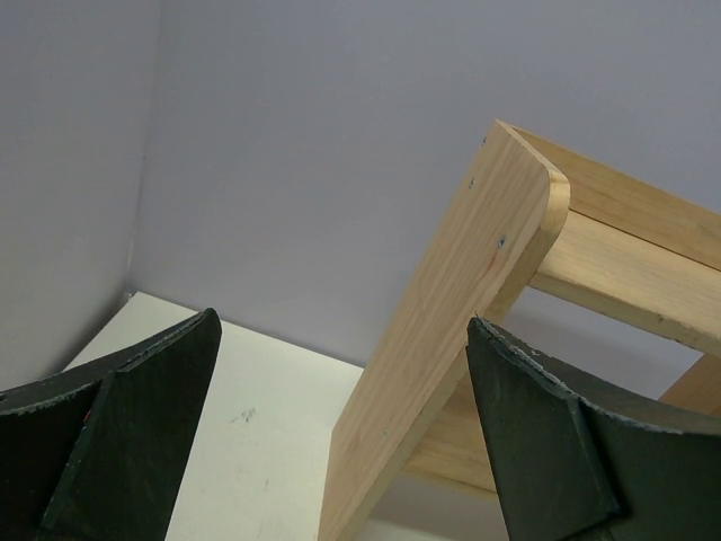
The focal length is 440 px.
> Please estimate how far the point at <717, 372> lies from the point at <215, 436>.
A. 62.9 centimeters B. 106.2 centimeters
A.
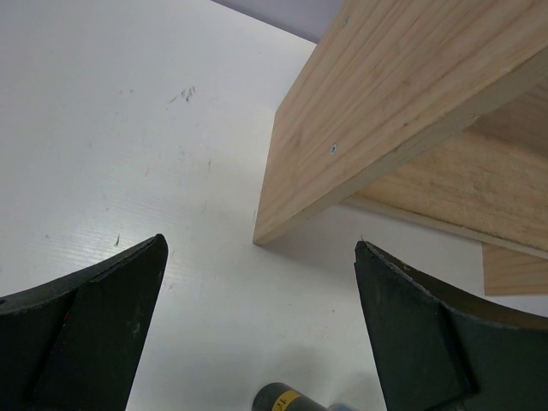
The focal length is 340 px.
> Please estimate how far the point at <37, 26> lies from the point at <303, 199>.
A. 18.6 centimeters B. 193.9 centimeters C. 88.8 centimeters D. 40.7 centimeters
D.
